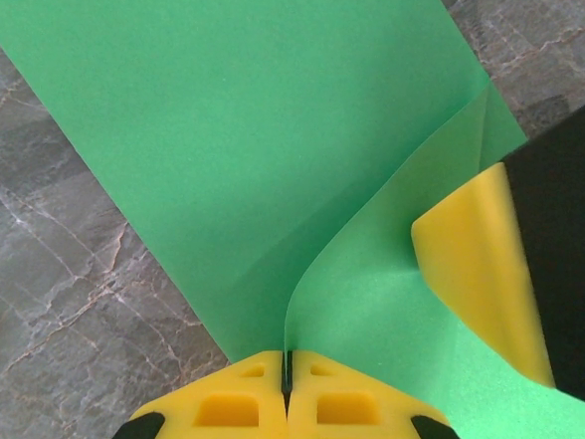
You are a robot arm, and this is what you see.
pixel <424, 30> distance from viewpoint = 10.1cm
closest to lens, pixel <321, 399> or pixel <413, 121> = pixel <321, 399>
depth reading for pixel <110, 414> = 8.9cm
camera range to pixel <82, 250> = 8.9cm
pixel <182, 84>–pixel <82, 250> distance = 4.6cm
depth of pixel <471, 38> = 10.3cm
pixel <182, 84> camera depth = 9.2cm
